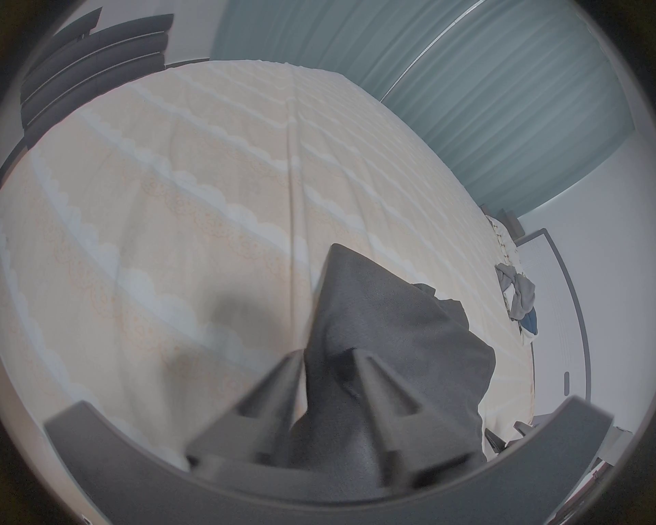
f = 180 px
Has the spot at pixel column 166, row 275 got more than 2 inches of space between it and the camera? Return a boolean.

true

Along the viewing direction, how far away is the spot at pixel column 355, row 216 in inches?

7 inches

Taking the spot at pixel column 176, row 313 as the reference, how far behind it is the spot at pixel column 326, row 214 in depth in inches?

3 inches

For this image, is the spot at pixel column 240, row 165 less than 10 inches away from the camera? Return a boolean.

true

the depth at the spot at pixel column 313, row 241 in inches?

5 inches

